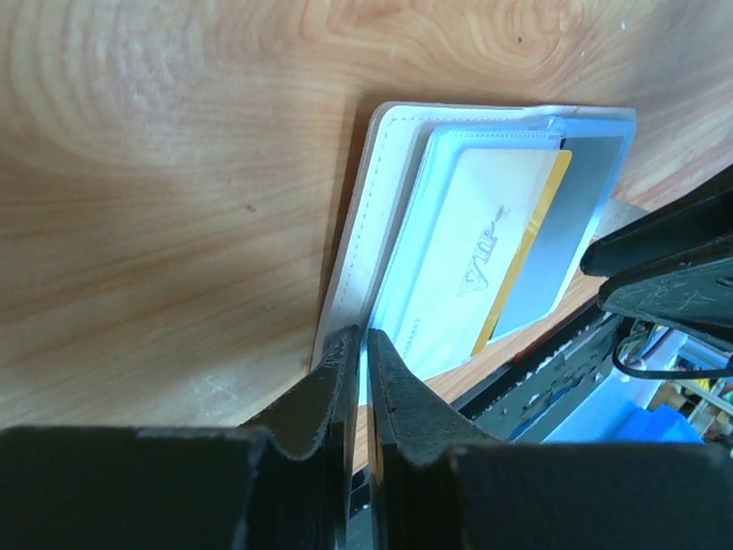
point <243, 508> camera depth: 3 centimetres.
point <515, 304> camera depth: 20 centimetres.
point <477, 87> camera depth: 14 centimetres.
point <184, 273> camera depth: 10 centimetres.
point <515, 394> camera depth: 30 centimetres.
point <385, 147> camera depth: 12 centimetres.
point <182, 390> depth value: 12 centimetres.
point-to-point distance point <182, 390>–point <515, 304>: 13 centimetres.
